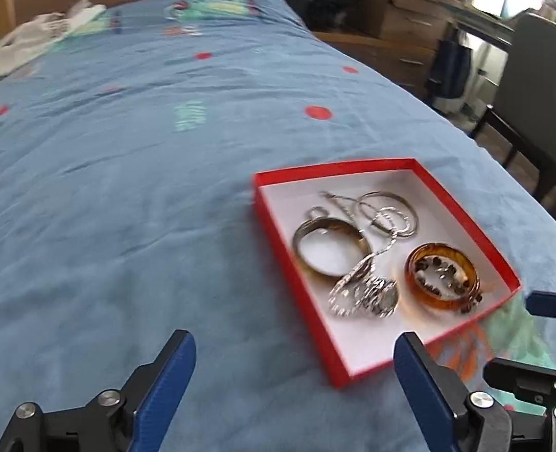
camera range to the spot at 106,74 (centimeters): 60
measured depth of the spot at 496,254 (centimeters): 26
viewer distance to the spot at 221,313 (centimeters): 23
closer one (the spot at 314,230, the spot at 372,26): spot at 314,230
